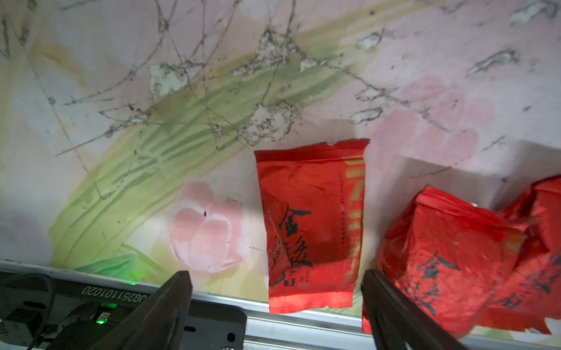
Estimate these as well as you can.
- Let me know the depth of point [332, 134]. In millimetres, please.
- 102 millimetres
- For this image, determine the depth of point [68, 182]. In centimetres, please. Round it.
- 12 centimetres
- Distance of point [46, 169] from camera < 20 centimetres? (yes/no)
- yes
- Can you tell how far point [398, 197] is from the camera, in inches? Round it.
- 5 inches
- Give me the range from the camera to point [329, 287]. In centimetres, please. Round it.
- 11 centimetres
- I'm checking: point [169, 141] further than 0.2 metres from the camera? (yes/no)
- no
